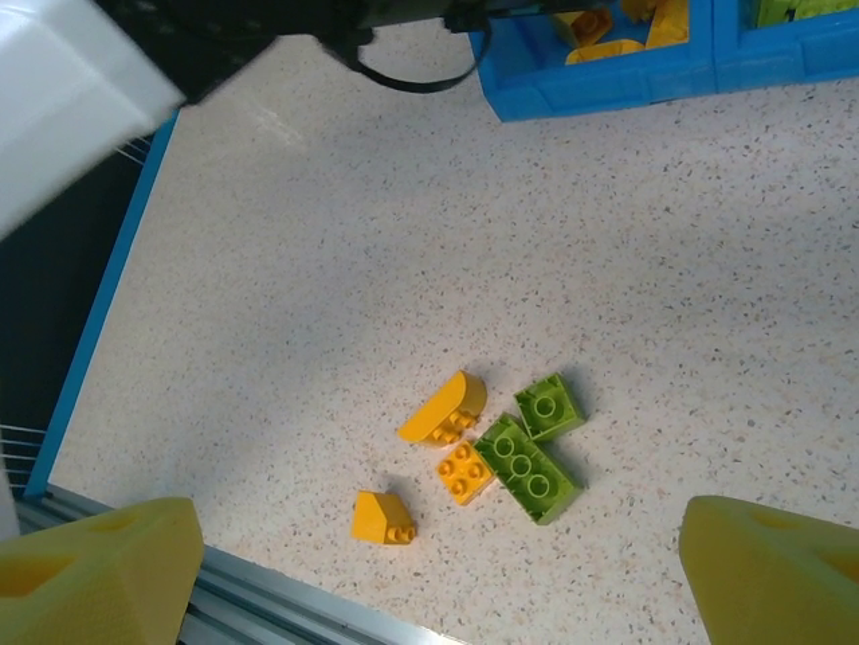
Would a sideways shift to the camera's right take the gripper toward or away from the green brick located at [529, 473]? toward
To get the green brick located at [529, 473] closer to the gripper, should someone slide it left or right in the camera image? left
